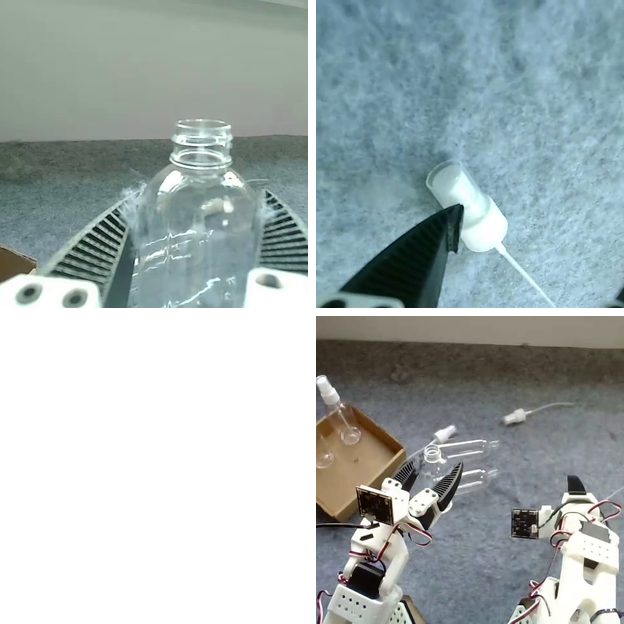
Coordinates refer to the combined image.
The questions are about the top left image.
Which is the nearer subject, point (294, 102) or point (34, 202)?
point (34, 202)

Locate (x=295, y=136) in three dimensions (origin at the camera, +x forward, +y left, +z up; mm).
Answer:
(587, -289, 35)

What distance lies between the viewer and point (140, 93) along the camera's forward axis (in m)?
0.457

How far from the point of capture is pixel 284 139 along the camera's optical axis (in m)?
0.569

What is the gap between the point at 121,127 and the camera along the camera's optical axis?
0.478 meters

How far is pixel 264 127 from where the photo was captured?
0.567m

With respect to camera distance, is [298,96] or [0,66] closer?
[0,66]

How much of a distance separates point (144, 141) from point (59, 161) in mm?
145

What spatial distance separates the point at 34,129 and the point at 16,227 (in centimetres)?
18.8

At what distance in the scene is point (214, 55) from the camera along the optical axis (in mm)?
459

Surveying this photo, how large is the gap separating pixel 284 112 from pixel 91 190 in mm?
408

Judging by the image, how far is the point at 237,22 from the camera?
17.39 inches

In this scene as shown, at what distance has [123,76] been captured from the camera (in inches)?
17.16

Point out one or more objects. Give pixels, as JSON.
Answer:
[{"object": "bottle", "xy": [201, 211]}]

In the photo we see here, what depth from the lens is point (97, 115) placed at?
45.5 centimetres

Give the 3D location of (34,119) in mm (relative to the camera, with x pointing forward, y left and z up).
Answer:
(431, 175, 52)

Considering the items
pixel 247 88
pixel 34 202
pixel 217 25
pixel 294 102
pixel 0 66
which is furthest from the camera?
pixel 294 102

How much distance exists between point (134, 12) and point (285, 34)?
0.837 ft
